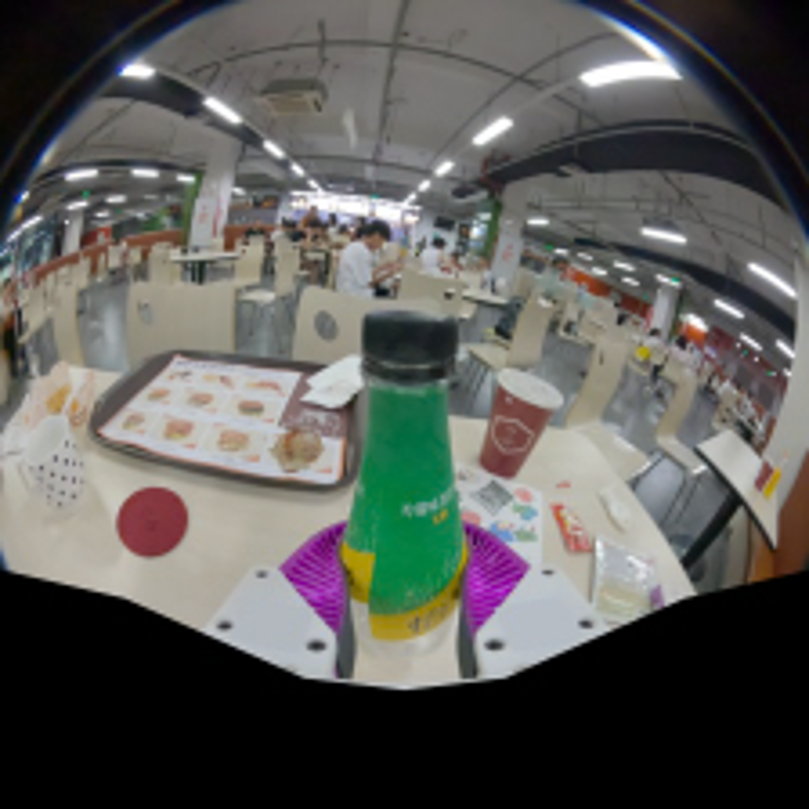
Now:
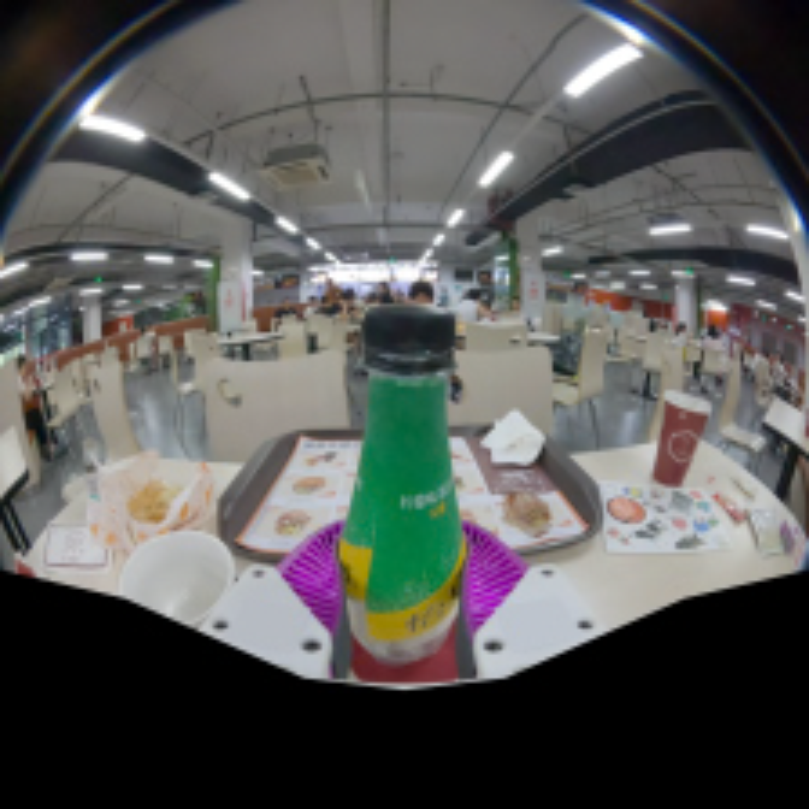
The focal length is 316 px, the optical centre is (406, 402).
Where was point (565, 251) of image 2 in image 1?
[550, 224]
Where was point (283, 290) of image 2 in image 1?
[261, 210]
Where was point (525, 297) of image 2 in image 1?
[497, 258]
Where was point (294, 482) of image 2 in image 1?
[150, 391]
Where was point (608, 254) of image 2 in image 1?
[595, 240]
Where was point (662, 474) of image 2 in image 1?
[487, 459]
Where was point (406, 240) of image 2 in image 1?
[393, 180]
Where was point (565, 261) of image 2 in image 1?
[548, 234]
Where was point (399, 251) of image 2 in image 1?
[384, 189]
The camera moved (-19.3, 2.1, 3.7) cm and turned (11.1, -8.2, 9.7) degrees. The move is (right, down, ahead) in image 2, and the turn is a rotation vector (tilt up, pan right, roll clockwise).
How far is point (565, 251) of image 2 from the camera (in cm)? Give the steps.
In image 1: (550, 224)
Lens distortion: too large to triangulate
Depth ~ 672.6 cm
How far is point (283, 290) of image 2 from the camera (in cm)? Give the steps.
In image 1: (261, 210)
Lens distortion: too large to triangulate
Depth ~ 674.3 cm
